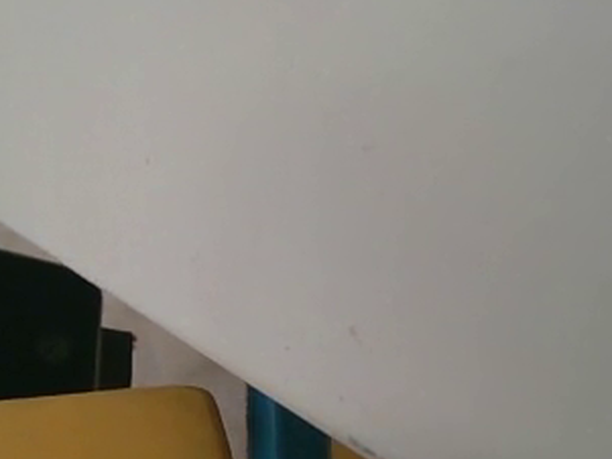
Operator: What's the camera's distance to pixel (163, 108)?
(a) 58 mm (b) 95 mm (c) 156 mm
Robot: b
Operator: From this vantage point, how far off is pixel (149, 100)?
(a) 57 mm (b) 33 mm (c) 98 mm (d) 19 mm
Robot: c
Operator: When you look at this picture and think about how far things are from the camera, which would you say is nearer, pixel (74, 354) or pixel (208, 35)?
(a) pixel (74, 354) (b) pixel (208, 35)
Robot: b
Operator: What's the depth of pixel (55, 165) in this frame?
(a) 34 mm (b) 18 mm (c) 122 mm (d) 65 mm
Robot: c
Operator: Guess how far pixel (269, 59) is from the lens.
(a) 54 mm (b) 38 mm (c) 78 mm (d) 113 mm
Robot: c
Operator: Estimate the camera's range to pixel (212, 220).
(a) 26 mm (b) 14 mm (c) 48 mm (d) 87 mm
Robot: d
